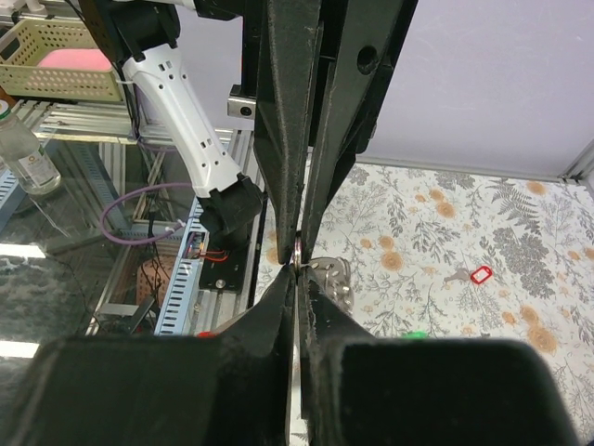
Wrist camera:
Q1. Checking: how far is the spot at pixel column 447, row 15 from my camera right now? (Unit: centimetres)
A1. It's 61 cm away.

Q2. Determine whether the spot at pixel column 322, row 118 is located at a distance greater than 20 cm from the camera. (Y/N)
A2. N

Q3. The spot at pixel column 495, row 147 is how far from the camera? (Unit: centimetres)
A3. 82 cm.

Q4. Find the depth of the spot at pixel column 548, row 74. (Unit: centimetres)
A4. 68 cm or so.

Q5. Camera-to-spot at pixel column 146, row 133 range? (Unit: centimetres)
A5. It's about 80 cm away.

